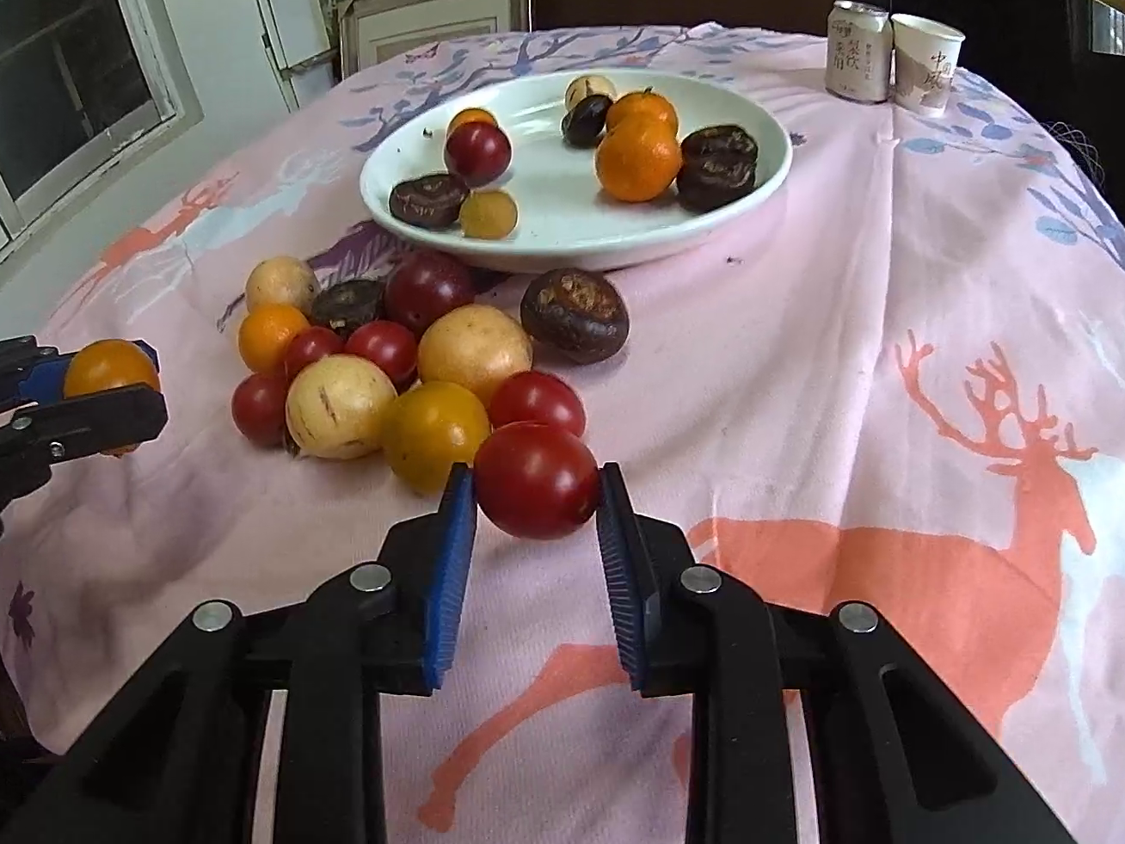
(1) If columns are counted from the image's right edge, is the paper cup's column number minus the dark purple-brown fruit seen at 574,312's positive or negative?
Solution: Negative
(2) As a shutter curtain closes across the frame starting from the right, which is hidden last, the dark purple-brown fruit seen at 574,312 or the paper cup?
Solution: The dark purple-brown fruit
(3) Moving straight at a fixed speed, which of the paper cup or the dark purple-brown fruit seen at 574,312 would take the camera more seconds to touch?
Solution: The paper cup
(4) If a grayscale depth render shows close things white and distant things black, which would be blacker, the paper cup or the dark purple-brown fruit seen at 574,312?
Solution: The paper cup
